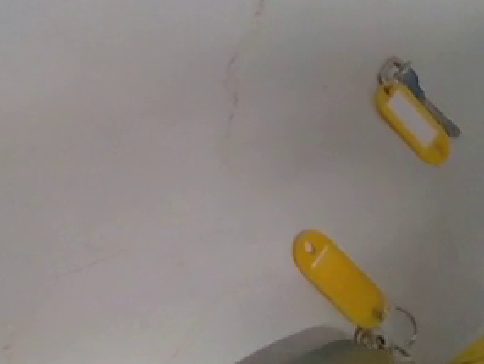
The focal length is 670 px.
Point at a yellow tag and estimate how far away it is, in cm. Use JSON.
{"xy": [322, 261], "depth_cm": 27.5}
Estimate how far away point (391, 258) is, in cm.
29.4
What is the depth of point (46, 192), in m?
0.237
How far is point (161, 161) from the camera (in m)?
0.261
